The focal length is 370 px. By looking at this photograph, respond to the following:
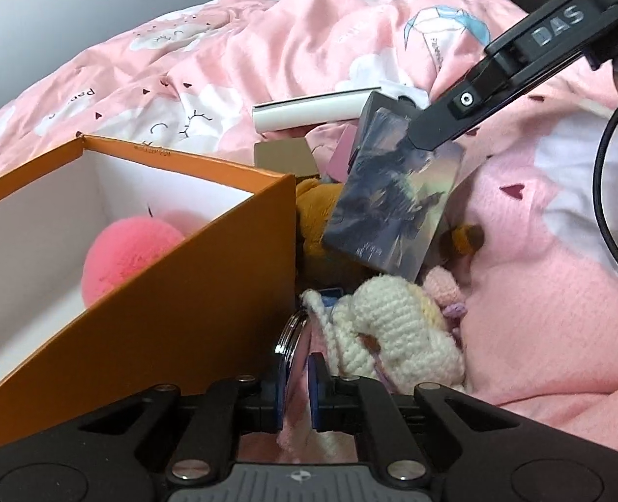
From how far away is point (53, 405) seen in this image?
0.292 feet

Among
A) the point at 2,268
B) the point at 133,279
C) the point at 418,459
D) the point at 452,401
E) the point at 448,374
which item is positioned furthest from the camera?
the point at 2,268

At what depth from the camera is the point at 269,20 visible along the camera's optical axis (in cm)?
47.5

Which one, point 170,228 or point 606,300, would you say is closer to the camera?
point 606,300

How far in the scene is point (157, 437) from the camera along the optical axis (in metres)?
0.070

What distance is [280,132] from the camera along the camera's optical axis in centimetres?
36.2

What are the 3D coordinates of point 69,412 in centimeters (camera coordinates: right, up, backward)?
(-8.1, -5.3, -9.5)

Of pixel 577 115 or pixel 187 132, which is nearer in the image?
pixel 577 115

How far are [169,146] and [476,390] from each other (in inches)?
16.26

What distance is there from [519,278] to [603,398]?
7.3 centimetres

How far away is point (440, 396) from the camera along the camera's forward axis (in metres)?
0.090

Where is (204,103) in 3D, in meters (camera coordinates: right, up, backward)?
(-0.139, 0.200, -0.452)

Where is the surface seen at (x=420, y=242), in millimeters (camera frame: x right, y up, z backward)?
(62, 5, -199)

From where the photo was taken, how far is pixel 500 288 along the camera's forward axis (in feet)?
0.530

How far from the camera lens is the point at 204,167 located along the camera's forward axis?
0.655 feet

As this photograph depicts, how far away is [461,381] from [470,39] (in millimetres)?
346

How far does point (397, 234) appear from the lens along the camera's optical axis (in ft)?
0.655

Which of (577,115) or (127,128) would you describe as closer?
(577,115)

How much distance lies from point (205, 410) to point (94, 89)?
751 mm

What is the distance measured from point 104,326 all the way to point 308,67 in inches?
15.47

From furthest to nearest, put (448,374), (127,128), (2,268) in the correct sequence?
(127,128)
(2,268)
(448,374)

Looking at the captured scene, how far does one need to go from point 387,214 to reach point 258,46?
371 mm

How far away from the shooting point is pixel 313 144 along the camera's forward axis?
1.076 ft
